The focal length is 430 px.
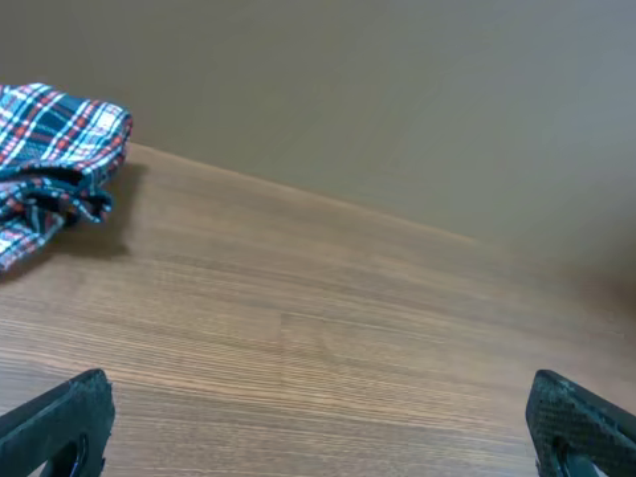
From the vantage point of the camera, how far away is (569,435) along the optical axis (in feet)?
0.260

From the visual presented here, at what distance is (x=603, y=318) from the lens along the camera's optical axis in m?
0.625

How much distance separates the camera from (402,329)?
42.9 cm

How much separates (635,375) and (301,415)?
0.455 m

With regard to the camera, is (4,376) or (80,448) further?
(4,376)

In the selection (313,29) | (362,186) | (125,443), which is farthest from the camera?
(362,186)

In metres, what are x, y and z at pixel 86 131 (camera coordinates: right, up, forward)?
(-0.224, 0.103, 0.418)

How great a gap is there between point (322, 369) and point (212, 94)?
0.379 m

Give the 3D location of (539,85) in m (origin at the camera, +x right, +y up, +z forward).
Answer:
(0.302, 0.208, 0.578)

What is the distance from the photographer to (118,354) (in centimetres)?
29.3

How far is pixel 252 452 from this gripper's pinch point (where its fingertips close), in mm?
201

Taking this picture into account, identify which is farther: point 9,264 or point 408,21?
point 408,21

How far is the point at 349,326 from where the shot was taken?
404 mm

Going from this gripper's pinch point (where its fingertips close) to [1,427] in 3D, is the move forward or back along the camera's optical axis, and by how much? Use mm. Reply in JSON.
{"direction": "back", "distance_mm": 27}

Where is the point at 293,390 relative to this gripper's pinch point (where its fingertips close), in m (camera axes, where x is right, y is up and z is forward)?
(-0.018, -0.078, 0.224)

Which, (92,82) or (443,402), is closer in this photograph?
(443,402)

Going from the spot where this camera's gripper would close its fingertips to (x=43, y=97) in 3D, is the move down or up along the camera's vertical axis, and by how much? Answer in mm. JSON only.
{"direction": "up", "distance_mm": 169}

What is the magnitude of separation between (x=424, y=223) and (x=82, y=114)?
1.599 feet

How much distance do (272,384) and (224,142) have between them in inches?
14.57

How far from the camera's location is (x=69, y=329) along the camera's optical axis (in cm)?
29.5

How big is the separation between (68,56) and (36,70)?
0.044 metres

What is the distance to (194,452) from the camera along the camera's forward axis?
9.96 inches

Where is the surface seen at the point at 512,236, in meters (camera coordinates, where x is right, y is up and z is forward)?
(0.325, 0.003, 0.712)

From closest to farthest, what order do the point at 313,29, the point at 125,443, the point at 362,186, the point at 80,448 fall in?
the point at 80,448, the point at 125,443, the point at 313,29, the point at 362,186

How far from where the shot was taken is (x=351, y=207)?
0.642m

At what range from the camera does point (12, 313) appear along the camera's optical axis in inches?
11.42

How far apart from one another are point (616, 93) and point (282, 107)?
1.535 ft
